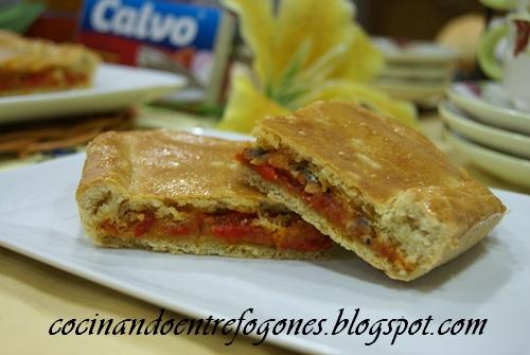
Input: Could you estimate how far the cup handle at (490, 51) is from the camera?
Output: 766 mm
